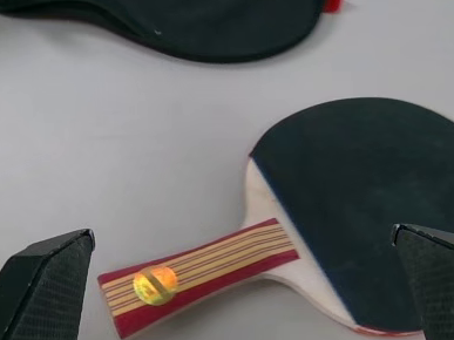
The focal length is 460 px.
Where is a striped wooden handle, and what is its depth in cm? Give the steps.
Pixel: (175, 281)
Edges: (109, 308), (285, 233)
Apparent size = sqrt((285 - 109)^2 + (308 - 233)^2) = 191 px
Real size ≈ 8.9 cm
Depth = focal length * real size / apparent size = 460 * 8.9 / 191 = 21.4 cm
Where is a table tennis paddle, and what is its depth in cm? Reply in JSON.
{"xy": [347, 168], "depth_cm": 25.2}
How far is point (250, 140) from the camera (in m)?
0.28
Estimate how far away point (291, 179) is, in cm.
24.4
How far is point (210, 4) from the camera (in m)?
0.33
